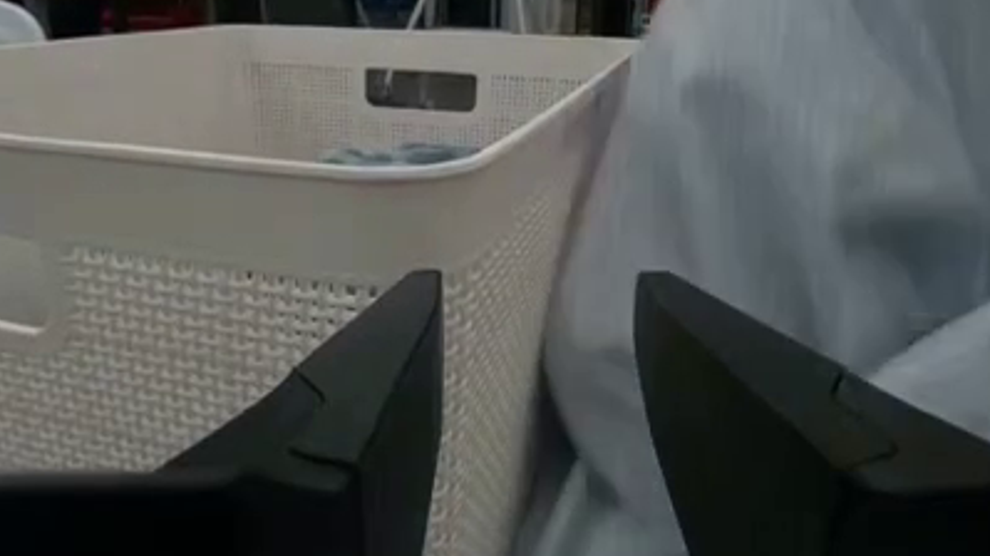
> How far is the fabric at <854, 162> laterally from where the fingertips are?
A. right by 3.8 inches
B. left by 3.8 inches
A
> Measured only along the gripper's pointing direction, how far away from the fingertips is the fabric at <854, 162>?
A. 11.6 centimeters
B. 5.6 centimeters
A
